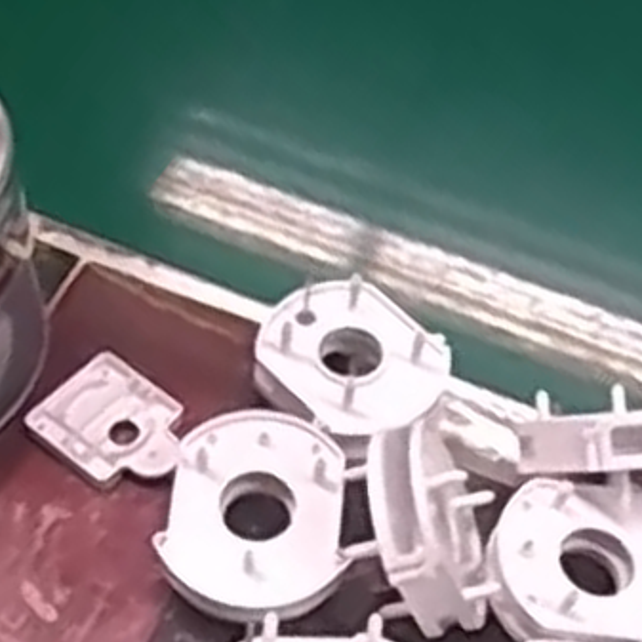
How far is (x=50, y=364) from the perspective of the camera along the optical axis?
54.1 centimetres

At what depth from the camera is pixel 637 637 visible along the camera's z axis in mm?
450

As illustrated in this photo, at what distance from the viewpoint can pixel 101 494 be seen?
50.8 cm

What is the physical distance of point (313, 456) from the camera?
482 mm

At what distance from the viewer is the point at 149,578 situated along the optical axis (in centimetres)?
48.8
